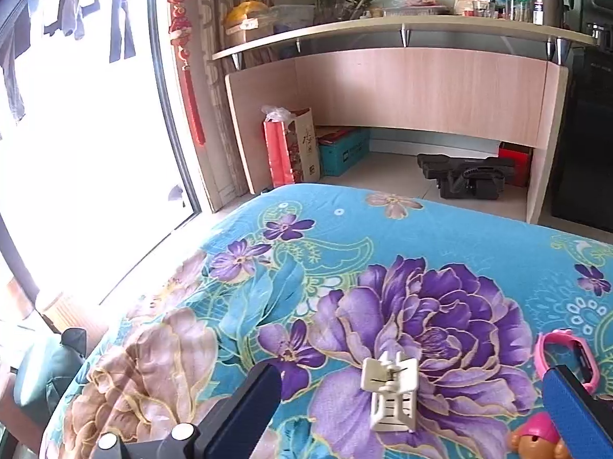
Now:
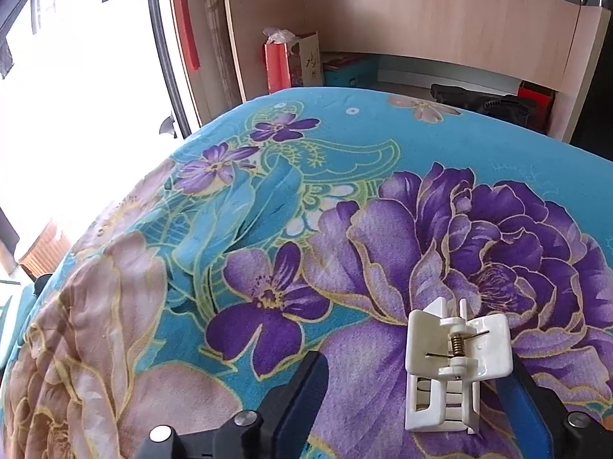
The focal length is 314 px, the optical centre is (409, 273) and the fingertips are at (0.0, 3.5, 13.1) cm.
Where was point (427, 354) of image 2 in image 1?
[373, 380]
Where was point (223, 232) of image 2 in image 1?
[253, 311]
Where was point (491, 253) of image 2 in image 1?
[432, 320]
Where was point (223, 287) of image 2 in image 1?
[258, 348]
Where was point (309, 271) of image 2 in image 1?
[312, 338]
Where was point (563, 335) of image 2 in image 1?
[480, 372]
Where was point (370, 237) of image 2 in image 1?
[351, 314]
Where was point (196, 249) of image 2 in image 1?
[236, 323]
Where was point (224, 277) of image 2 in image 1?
[258, 342]
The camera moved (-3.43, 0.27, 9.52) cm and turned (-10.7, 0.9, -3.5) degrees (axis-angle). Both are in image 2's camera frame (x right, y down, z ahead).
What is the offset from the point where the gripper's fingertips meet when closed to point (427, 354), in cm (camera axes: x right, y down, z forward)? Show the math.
Match in image 1: (373, 380)
Lens distortion: small
Corrected for the turn = (373, 380) rotated by (10.7, -0.9, 3.5) degrees = (365, 316)
Disparity in x = 365 - 427 = -62 px
Pixels from centre = 365 - 409 = -44 px
Depth = (focal length · move right - pixels from centre · move ahead) / disparity = (314 · (-3.43) - (-44) · 9.52) / (-62) = (-1077.02 - (-418.88)) / (-62) = -658.14 / (-62) = 10.6 cm
Right of the camera = (x - centre x) · depth / focal length = (427 - 409) · 10.6 / 314 = 0.6 cm
Down from the camera = (y - centre y) · depth / focal length = (354 - 273) · 10.6 / 314 = 2.7 cm
From the fingertips = (right, down, depth) - fingertips = (0.6, 2.7, 10.6) - (0.0, 3.5, 13.1) = (0.6, -0.8, -2.5) cm
If I closed now, would that point be between the fingertips? maybe
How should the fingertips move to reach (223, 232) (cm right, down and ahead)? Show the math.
Match in image 1: (253, 311)
Lens distortion: too large to triangulate
Depth ≈ 17.3 cm
Right of the camera ≈ -11.8 cm
Down from the camera ≈ -2.6 cm
From the fingertips = (right, down, depth) - fingertips = (-11.8, -2.6, 17.3) - (0.0, 3.5, 13.1) = (-11.8, -6.1, 4.2) cm
If I closed now, would that point be between the fingertips? no
